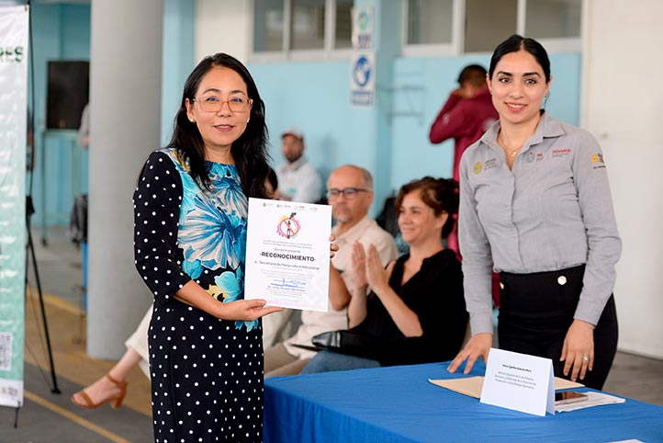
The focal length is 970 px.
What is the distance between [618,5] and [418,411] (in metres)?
4.81

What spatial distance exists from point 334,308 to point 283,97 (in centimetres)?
594

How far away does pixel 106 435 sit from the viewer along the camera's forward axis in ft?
14.3

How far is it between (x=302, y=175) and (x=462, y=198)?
236 inches

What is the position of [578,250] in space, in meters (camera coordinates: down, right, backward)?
(0.08, 0.69, -2.70)

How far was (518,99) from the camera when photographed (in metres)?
2.68

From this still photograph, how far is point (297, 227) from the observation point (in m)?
2.28

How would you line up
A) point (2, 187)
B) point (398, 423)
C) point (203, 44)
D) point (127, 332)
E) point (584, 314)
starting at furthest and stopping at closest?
1. point (203, 44)
2. point (127, 332)
3. point (2, 187)
4. point (584, 314)
5. point (398, 423)

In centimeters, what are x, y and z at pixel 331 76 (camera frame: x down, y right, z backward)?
(-135, 0, -908)

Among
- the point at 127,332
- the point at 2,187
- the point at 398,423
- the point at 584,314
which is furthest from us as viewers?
the point at 127,332

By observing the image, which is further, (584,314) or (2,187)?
(2,187)

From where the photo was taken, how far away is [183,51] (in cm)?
1105

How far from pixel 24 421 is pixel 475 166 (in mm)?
2771

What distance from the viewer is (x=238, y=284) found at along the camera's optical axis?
7.63 ft

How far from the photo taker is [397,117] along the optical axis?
845 centimetres

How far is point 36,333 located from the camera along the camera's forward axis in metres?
6.68

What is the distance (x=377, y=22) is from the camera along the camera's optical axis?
8.34 metres

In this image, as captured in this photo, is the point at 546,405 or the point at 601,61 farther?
the point at 601,61

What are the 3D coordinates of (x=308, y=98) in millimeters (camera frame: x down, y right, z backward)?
(-1182, -226, -9359)

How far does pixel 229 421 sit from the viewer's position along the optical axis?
2.35 meters

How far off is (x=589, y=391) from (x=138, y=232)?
127cm

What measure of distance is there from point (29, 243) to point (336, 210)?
1605 millimetres

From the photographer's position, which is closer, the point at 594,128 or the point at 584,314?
the point at 584,314
